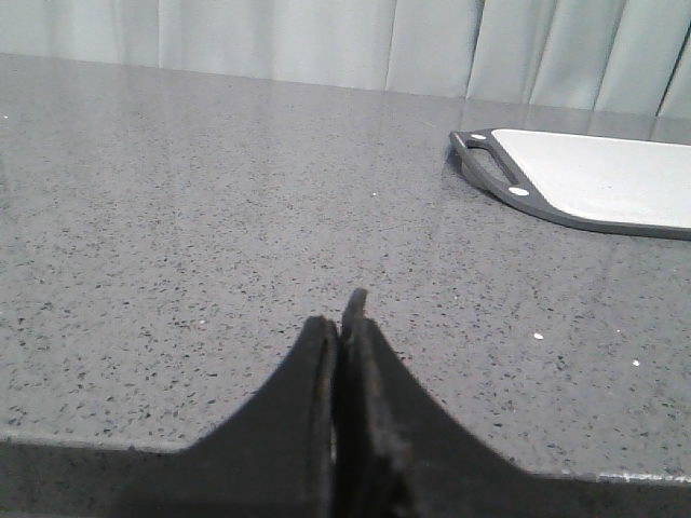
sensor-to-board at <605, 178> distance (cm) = 46
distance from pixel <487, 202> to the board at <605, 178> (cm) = 13
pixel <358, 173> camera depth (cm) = 43
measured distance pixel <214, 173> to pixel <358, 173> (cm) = 12
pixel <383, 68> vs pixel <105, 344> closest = pixel <105, 344>
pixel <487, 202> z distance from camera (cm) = 40
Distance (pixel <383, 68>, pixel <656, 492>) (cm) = 64
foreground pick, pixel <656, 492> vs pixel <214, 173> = pixel <656, 492>
